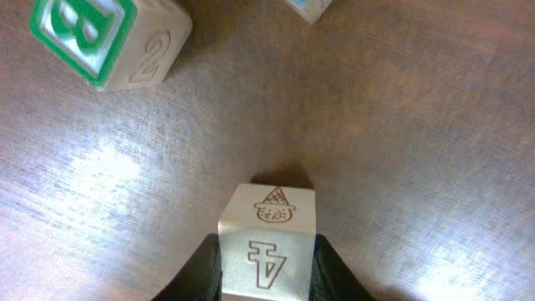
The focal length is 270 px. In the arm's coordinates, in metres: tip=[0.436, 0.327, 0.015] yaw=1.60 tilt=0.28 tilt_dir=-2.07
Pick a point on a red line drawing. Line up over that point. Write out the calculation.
Red line drawing: at (276, 209)
Spot straight below the gripper: (264, 249)
Gap right in the image: about 0.003 m
Gap up in the image: about 0.015 m
Image right, in the arm's axes = (cos(yaw), sin(yaw)) = (cos(1.60), sin(1.60)) = (-0.029, 1.000)
Image up, in the arm's axes = (-sin(yaw), cos(yaw)) = (-1.000, -0.029)
Move = gap right * image right + gap up * image up = 0.003 * (-0.029, 1.000) + 0.015 * (-1.000, -0.029) = (-0.015, 0.003) m
Target = tip + move = (0.436, 0.327) + (-0.015, 0.003) = (0.421, 0.330) m
Distance to move = sqrt((-0.015)^2 + 0.003^2) = 0.015 m
Lined up to begin with (within 0.02 m)? 0.015 < 0.02, so yes
